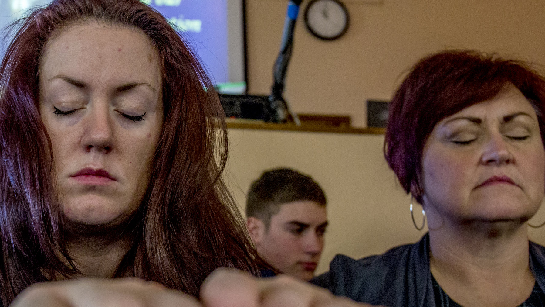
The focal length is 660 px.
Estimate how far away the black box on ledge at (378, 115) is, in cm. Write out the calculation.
Edge pixels: (378, 100), (378, 127)
Real size ≈ 15.3 cm
Apparent size = 127 - 100 = 27 px
Distance from the camera = focal length * real size / apparent size = 660 * 15.3 / 27 = 374.0 cm
